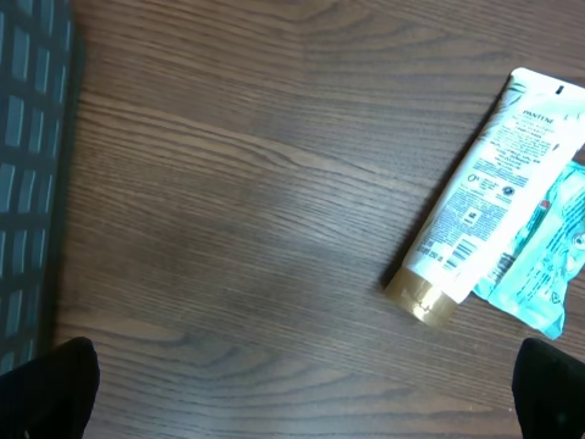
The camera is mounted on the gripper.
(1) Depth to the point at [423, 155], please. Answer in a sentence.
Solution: The camera depth at the point at [423, 155] is 314 millimeters.
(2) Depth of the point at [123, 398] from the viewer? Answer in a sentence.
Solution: The distance between the camera and the point at [123, 398] comes out to 309 millimeters.
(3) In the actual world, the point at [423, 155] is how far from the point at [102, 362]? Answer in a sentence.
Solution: The Euclidean distance from the point at [423, 155] to the point at [102, 362] measures 300 millimeters.
